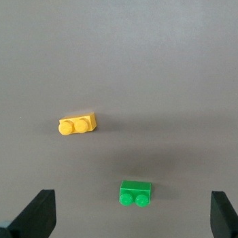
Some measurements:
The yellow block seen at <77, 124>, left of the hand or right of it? left
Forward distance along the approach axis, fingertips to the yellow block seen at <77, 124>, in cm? about 34.3 centimetres
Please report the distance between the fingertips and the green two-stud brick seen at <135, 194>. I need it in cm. about 39.1 centimetres
